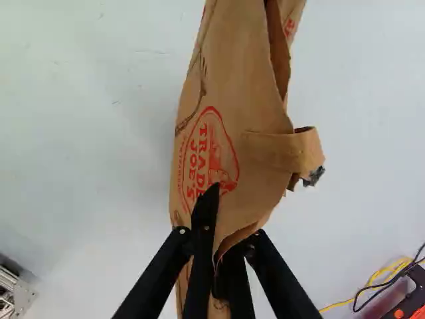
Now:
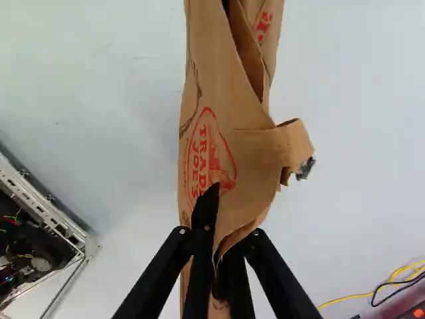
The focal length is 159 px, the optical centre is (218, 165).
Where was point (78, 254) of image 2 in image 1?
[7, 306]
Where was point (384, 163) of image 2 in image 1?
[352, 171]
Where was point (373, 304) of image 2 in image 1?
[355, 310]
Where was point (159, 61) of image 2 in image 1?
[88, 66]
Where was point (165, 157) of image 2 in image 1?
[108, 181]
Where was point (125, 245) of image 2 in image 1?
[69, 288]
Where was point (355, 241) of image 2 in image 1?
[331, 251]
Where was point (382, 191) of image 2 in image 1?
[353, 198]
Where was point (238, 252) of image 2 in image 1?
on the gripper
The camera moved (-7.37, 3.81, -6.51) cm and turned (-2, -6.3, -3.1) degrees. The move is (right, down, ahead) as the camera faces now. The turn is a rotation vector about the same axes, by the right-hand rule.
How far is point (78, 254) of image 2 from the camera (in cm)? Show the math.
In image 1: (7, 306)
Lens distortion: too large to triangulate
Estimated depth ~ 49.0 cm
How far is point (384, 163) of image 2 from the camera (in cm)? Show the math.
In image 1: (352, 171)
Lens distortion: small
With the camera's turn undone = (352, 171) rotated by (2, 6.3, 3.1) degrees = (384, 174)
Disparity in y = 174 - 163 = 11 px
Pixels from centre = 174 - 165 = 9 px
Depth = (focal length * move down - pixels from centre * move ahead) / disparity = (159 * 3.81 - 9 * (-6.51)) / 11 = (605.79 - (-58.59)) / 11 = 664.38 / 11 = 60.4 cm
